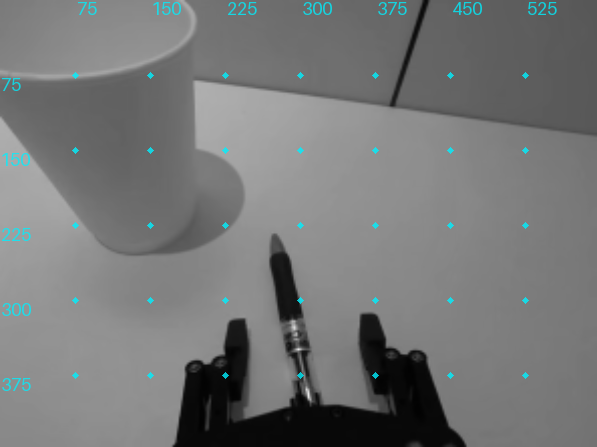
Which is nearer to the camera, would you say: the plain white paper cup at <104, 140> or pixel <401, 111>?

The plain white paper cup at <104, 140>.

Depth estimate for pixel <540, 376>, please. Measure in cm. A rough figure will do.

21 centimetres.

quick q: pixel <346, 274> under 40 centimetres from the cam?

Yes.

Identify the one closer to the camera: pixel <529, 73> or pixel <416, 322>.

Pixel <416, 322>.

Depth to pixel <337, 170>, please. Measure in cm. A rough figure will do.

27 centimetres.

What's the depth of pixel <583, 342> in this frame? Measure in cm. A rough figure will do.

22 centimetres.

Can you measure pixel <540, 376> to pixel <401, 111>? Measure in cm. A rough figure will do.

21 centimetres.

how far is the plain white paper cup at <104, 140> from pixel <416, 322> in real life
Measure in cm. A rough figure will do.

19 centimetres.

